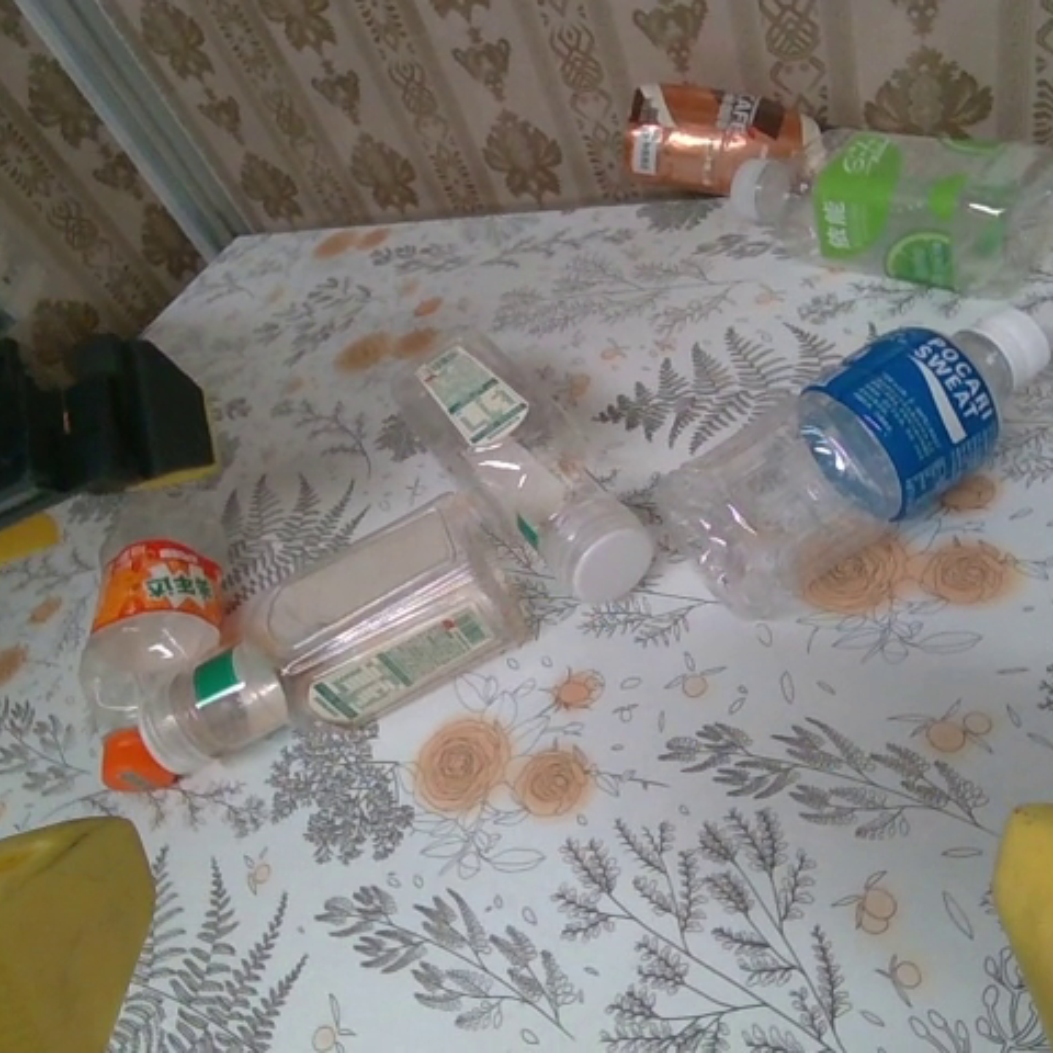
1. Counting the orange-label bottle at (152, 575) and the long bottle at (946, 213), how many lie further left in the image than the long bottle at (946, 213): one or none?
One.
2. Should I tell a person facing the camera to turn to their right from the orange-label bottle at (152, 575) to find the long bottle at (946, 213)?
No.
